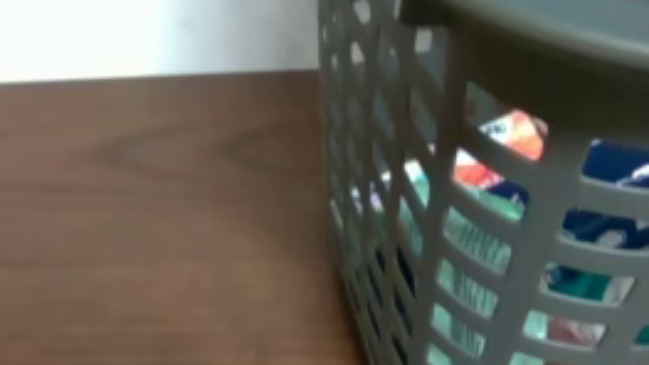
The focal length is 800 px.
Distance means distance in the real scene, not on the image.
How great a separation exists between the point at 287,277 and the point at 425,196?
0.232 metres

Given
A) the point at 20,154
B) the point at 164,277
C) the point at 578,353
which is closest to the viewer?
the point at 578,353

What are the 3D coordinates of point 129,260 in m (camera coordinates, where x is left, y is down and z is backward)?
(0.120, 0.048, -0.481)

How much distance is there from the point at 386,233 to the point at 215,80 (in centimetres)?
36.3

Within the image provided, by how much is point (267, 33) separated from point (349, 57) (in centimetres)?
31.8

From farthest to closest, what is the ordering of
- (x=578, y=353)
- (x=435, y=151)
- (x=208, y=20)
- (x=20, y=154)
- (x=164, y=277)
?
(x=208, y=20), (x=20, y=154), (x=164, y=277), (x=578, y=353), (x=435, y=151)

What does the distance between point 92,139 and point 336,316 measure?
0.234 metres

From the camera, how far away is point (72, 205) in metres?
0.514

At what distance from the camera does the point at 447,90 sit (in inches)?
8.75

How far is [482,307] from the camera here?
27.1cm

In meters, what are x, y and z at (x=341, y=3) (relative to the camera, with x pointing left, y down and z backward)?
(-0.006, -0.071, -0.330)

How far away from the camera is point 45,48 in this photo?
0.607m

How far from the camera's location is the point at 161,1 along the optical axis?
602 mm

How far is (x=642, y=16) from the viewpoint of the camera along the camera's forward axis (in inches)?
6.39

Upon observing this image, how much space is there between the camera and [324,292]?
476 mm

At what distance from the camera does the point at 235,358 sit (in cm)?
43.2

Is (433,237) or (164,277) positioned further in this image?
(164,277)

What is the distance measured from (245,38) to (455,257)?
41.7 centimetres

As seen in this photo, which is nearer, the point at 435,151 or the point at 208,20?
the point at 435,151

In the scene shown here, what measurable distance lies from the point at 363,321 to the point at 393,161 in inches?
5.39

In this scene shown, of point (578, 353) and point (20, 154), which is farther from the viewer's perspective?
point (20, 154)

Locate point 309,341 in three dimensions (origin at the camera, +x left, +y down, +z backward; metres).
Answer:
(0.009, 0.089, -0.447)

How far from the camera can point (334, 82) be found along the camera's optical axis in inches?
14.49
